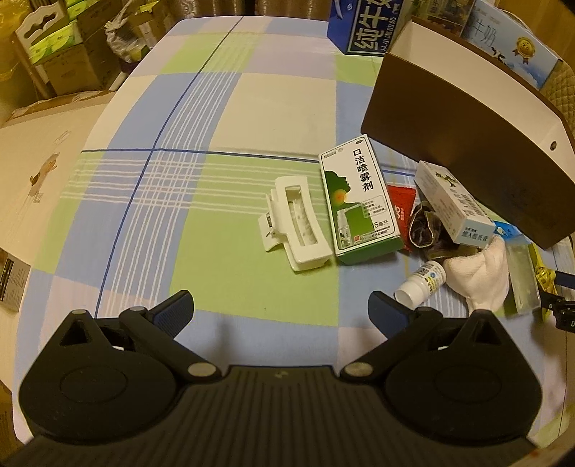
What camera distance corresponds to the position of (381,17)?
336mm

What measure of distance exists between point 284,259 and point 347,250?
2.26 inches

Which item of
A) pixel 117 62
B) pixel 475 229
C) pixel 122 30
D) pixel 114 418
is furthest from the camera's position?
pixel 117 62

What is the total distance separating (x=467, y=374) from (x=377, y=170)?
0.650 ft

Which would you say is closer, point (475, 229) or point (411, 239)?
point (475, 229)

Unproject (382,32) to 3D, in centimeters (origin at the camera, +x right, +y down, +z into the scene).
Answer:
(18.4, -35.7, 36.6)

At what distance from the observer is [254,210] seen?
0.259m

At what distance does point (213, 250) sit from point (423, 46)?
1.557ft

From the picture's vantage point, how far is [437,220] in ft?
0.714

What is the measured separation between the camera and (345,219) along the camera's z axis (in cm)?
22.1

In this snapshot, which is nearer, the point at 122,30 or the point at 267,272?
the point at 267,272

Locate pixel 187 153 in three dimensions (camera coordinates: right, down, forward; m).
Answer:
(-0.109, -0.086, 0.289)

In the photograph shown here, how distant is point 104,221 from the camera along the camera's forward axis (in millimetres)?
244

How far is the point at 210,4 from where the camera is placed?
3.480ft

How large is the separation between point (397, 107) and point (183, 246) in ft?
0.873

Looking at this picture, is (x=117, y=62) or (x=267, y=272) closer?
(x=267, y=272)

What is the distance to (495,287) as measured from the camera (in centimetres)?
19.1

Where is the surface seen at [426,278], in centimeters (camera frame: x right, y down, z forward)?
(12.5, 4.3, 20.4)

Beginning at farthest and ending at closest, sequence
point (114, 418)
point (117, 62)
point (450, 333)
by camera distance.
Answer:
point (117, 62)
point (450, 333)
point (114, 418)

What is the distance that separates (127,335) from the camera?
7.9 cm

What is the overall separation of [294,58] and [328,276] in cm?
36.8

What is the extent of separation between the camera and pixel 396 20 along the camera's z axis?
341 mm

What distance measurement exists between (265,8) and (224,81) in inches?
47.43
